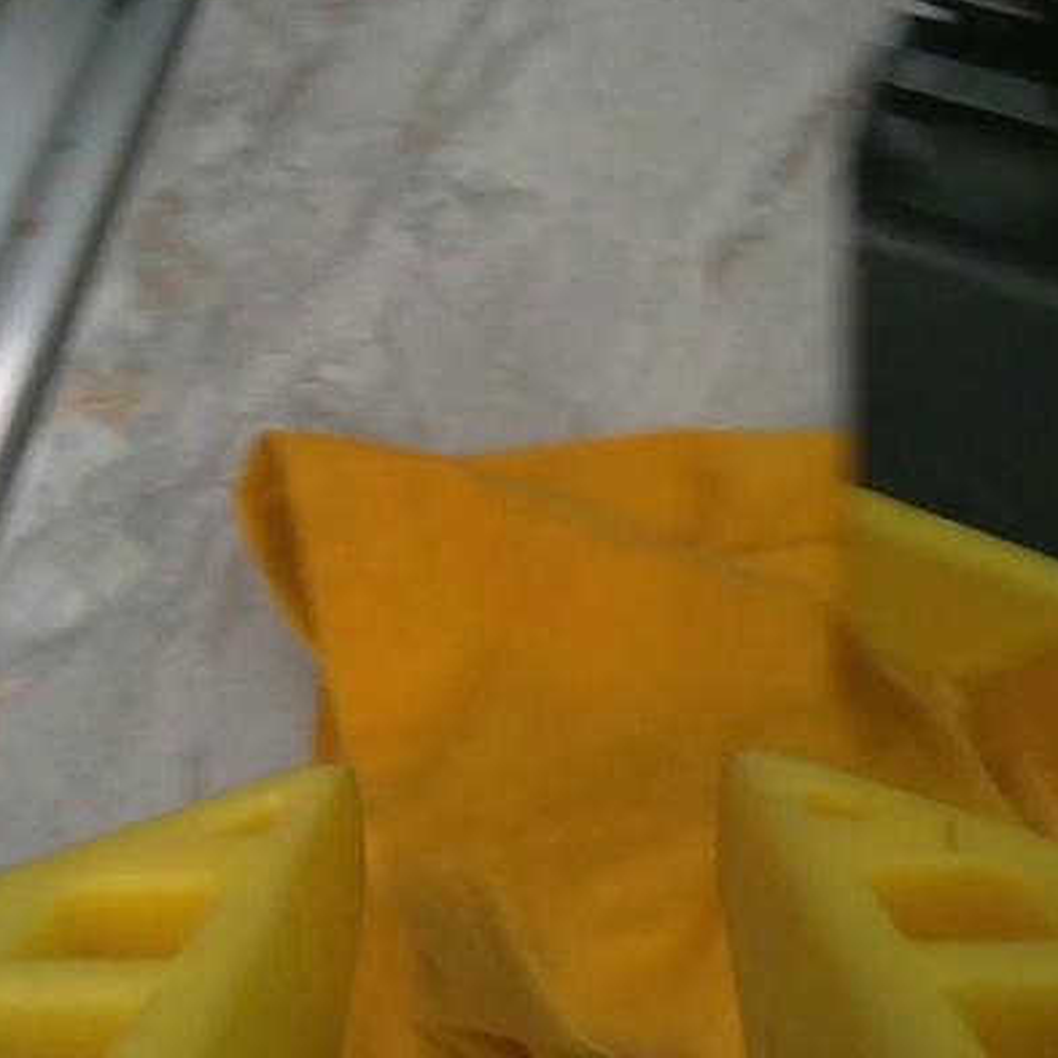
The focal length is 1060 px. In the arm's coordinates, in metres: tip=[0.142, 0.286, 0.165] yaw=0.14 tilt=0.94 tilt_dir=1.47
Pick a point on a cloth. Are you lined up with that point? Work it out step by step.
Cloth: at (547, 633)
Going straight down, the gripper lands at: (325, 886)
Offset right in the image ≈ 0.037 m
Offset up in the image ≈ 0.045 m
Image right, in the arm's axes = (cos(yaw), sin(yaw)) = (cos(0.14), sin(0.14)) = (0.990, 0.140)
Image up, in the arm's axes = (-sin(yaw), cos(yaw)) = (-0.140, 0.990)
Move = offset right × image right + offset up × image up = 0.037 × (0.990, 0.140) + 0.045 × (-0.140, 0.990) = (0.030, 0.050) m
Goal = tip + move = (0.142, 0.286) + (0.030, 0.050) = (0.172, 0.336) m
Distance to move = √(0.030² + 0.050²) = 0.058 m
Lined up (within 0.02 m)? 0.058 ≥ 0.02, so no
